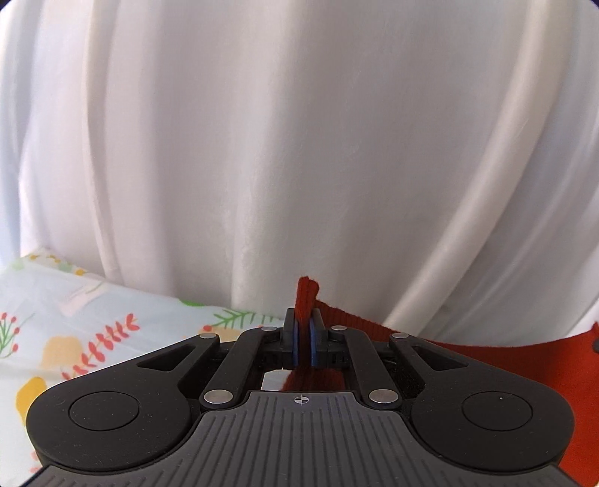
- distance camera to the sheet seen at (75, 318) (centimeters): 23.7
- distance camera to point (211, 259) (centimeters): 29.6
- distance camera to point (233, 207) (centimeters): 25.3
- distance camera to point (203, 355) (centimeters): 8.0
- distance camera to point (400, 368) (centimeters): 7.9
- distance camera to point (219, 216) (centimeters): 26.2
